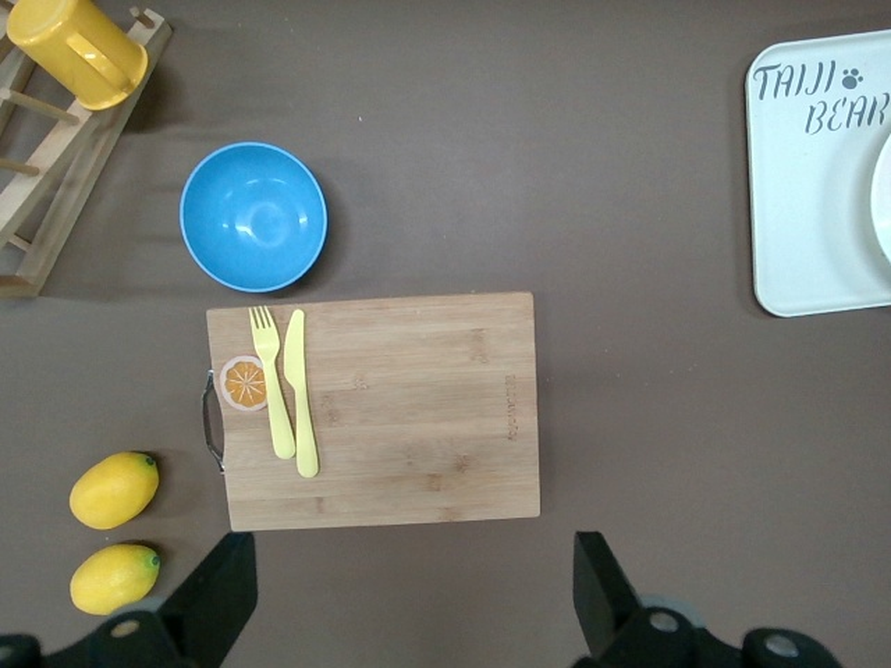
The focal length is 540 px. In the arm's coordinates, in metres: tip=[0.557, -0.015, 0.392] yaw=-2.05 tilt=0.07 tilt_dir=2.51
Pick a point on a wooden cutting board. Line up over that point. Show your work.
Wooden cutting board: at (422, 382)
Where the gripper would land: (444, 341)
Gap right in the image ≈ -0.023 m
Gap up in the image ≈ -0.041 m
Image right, in the arm's axes = (cos(yaw), sin(yaw)) = (cos(-2.05), sin(-2.05)) = (-0.461, -0.887)
Image up, in the arm's axes = (-sin(yaw), cos(yaw)) = (0.887, -0.461)
Move = gap right · image right + gap up · image up = -0.023 · (-0.461, -0.887) + (-0.041) · (0.887, -0.461) = (-0.026, 0.039) m
New position = tip + move = (0.557, -0.015) + (-0.026, 0.039) = (0.531, 0.024) m
Distance to move = √((-0.026)² + 0.039²) = 0.047 m
Lined up to begin with (within 0.02 m)? 0.047 ≥ 0.02, so no
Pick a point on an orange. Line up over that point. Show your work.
Orange: at (242, 382)
Where the gripper would land: (444, 341)
Gap right in the image ≈ -0.204 m
Gap up in the image ≈ -0.036 m
Image right, in the arm's axes = (cos(yaw), sin(yaw)) = (cos(-2.05), sin(-2.05)) = (-0.461, -0.887)
Image up, in the arm's axes = (-sin(yaw), cos(yaw)) = (0.887, -0.461)
Move = gap right · image right + gap up · image up = -0.204 · (-0.461, -0.887) + (-0.036) · (0.887, -0.461) = (0.062, 0.198) m
New position = tip + move = (0.557, -0.015) + (0.062, 0.198) = (0.619, 0.183) m
Distance to move = √(0.062² + 0.198²) = 0.207 m
Lined up to begin with (within 0.02 m)? 0.207 ≥ 0.02, so no
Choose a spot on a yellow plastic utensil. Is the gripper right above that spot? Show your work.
Yellow plastic utensil: at (265, 333)
Where the gripper would land: (444, 341)
Gap right in the image ≈ -0.178 m
Gap up in the image ≈ 0.012 m
Image right, in the arm's axes = (cos(yaw), sin(yaw)) = (cos(-2.05), sin(-2.05)) = (-0.461, -0.887)
Image up, in the arm's axes = (-sin(yaw), cos(yaw)) = (0.887, -0.461)
Move = gap right · image right + gap up · image up = -0.178 · (-0.461, -0.887) + 0.012 · (0.887, -0.461) = (0.093, 0.152) m
New position = tip + move = (0.557, -0.015) + (0.093, 0.152) = (0.650, 0.137) m
Distance to move = √(0.093² + 0.152²) = 0.178 m
Lined up (within 0.02 m)? 0.178 ≥ 0.02, so no
